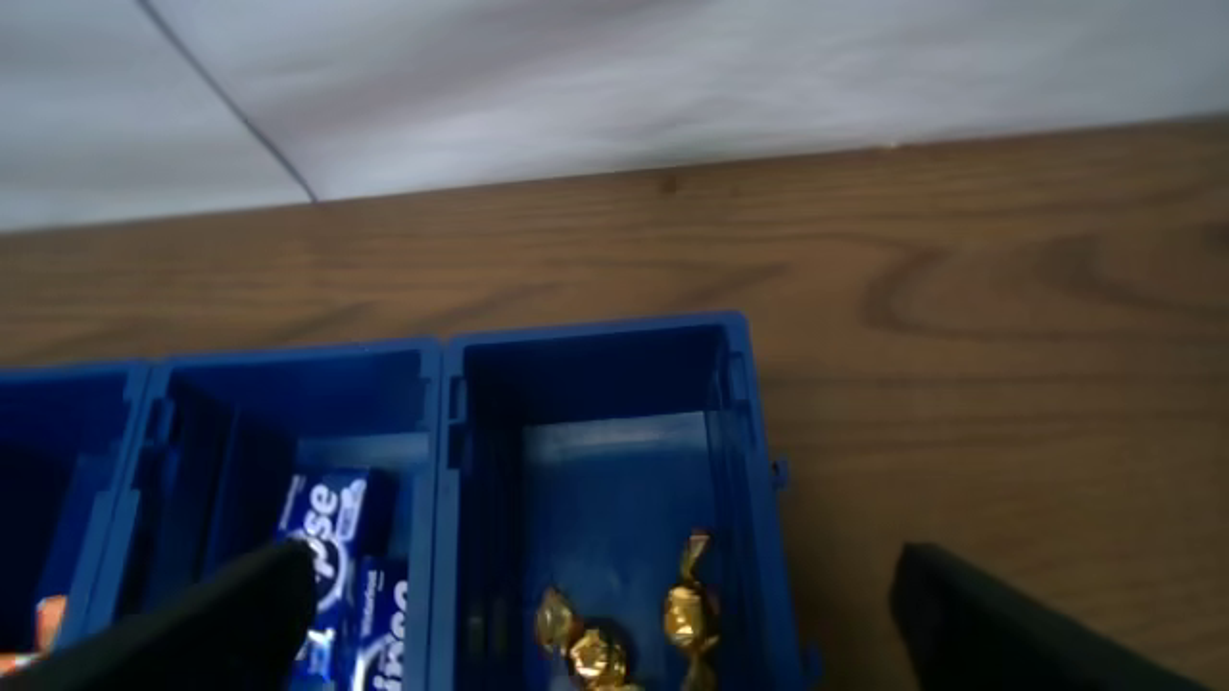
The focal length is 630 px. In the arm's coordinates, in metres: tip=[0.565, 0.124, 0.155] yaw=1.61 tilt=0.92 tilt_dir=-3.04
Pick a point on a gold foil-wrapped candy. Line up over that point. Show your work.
Gold foil-wrapped candy: pixel (688, 620)
Spot straight below the gripper: (641, 598)
Error right in the image ≈ 0.018 m
Error up in the image ≈ -0.009 m
Image right, in the arm's axes = (cos(yaw), sin(yaw)) = (cos(1.61), sin(1.61)) = (-0.039, 0.999)
Image up, in the arm's axes = (-sin(yaw), cos(yaw)) = (-0.999, -0.039)
Move = error right · image right + error up · image up = 0.018 · (-0.039, 0.999) + (-0.009) · (-0.999, -0.039) = (0.008, 0.018) m
New position = tip + move = (0.565, 0.124) + (0.008, 0.018) = (0.573, 0.142) m
Distance to move = √(0.008² + 0.018²) = 0.01970 m
Lined up to begin with (within 0.02 m)? 0.01970 < 0.02, so yes
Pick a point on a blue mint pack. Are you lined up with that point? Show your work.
Blue mint pack: pixel (338, 500)
Spot straight below the gripper: (641, 598)
Error right in the image ≈ -0.114 m
Error up in the image ≈ 0.030 m
Image right, in the arm's axes = (cos(yaw), sin(yaw)) = (cos(1.61), sin(1.61)) = (-0.039, 0.999)
Image up, in the arm's axes = (-sin(yaw), cos(yaw)) = (-0.999, -0.039)
Move = error right · image right + error up · image up = -0.114 · (-0.039, 0.999) + 0.030 · (-0.999, -0.039) = (-0.026, -0.115) m
New position = tip + move = (0.565, 0.124) + (-0.026, -0.115) = (0.539, 0.009) m
Distance to move = √((-0.026)² + (-0.115)²) = 0.118 m
Lined up (within 0.02 m)? 0.118 ≥ 0.02, so no
